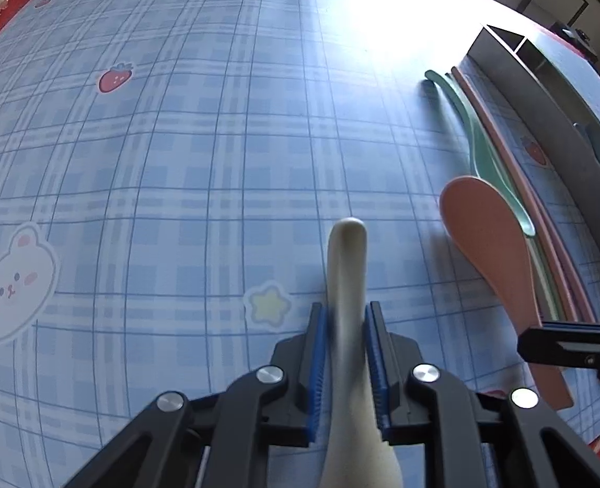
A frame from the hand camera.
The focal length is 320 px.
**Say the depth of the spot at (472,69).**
9.4 inches

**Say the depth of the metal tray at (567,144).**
7.2 inches

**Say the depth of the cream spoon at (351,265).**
5.0 inches

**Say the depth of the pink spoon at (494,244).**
5.3 inches

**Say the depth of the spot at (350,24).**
9.0 inches

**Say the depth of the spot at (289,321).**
5.1 inches

